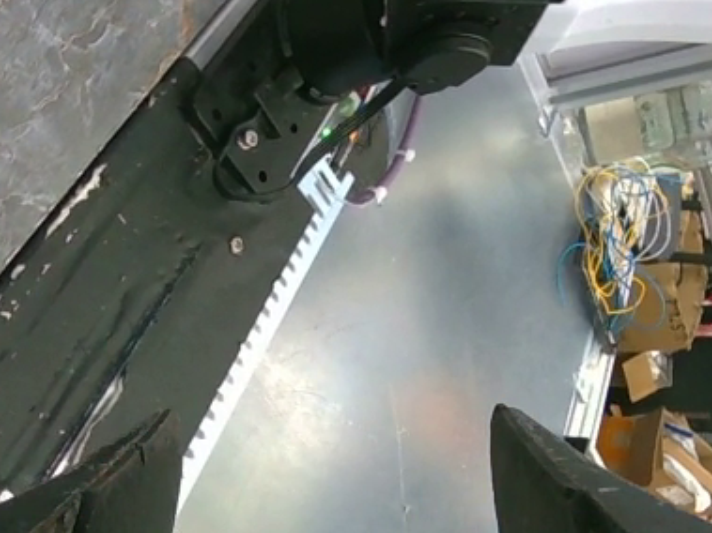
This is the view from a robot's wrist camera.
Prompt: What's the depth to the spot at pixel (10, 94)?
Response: 28.9 cm

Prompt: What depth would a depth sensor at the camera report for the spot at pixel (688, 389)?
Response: 305.6 cm

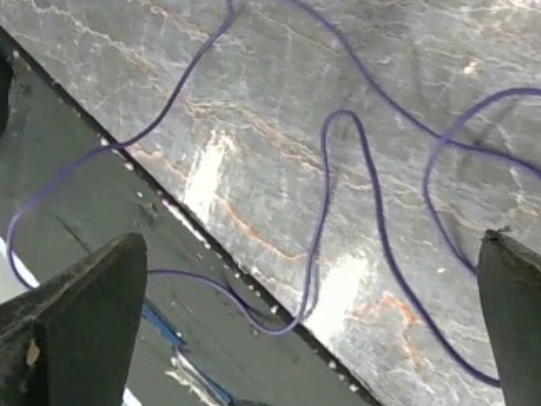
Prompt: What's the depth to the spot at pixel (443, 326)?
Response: 21.7 cm

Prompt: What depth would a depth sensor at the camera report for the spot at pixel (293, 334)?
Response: 26.4 cm

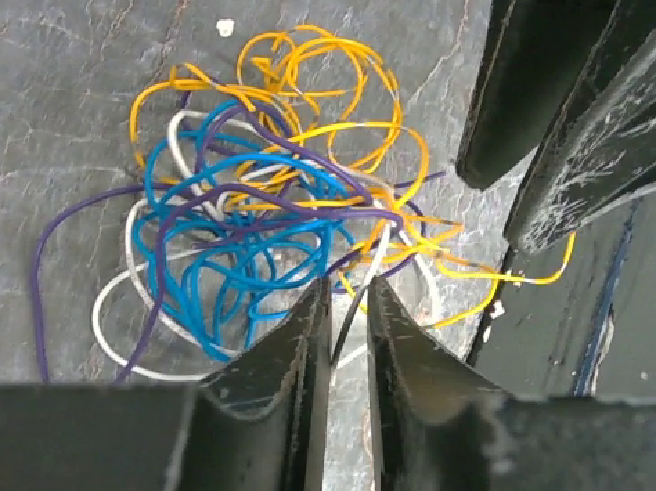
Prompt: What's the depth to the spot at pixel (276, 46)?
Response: 20.3 cm

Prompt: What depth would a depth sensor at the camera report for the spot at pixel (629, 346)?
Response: 26.0 cm

